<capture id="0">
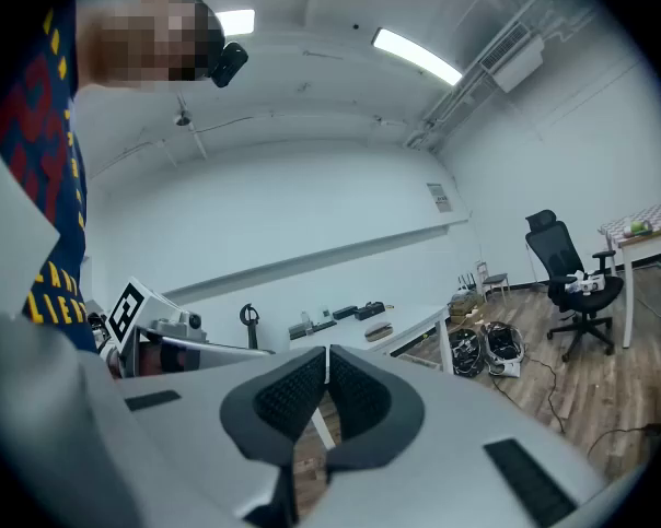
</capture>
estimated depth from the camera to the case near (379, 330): 0.85 metres
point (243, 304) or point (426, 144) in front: point (243, 304)
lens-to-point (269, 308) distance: 1.61 metres
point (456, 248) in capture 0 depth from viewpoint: 2.37 metres
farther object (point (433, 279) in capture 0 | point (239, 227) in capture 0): point (433, 279) in capture 0
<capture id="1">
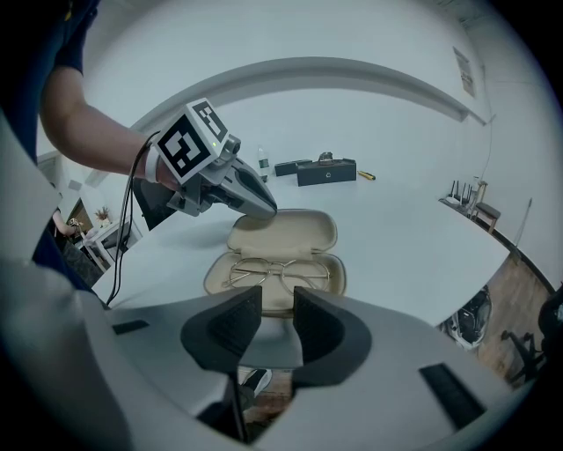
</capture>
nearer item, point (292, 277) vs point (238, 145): point (292, 277)
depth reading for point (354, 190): 0.41 metres
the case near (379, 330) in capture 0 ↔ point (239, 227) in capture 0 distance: 1.58 metres
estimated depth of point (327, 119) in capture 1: 0.76 metres
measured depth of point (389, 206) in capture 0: 2.03 metres
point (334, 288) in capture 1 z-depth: 0.13 metres
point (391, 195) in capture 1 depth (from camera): 0.33 metres
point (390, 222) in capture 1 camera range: 0.23 metres
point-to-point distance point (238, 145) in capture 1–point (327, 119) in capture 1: 0.92 metres
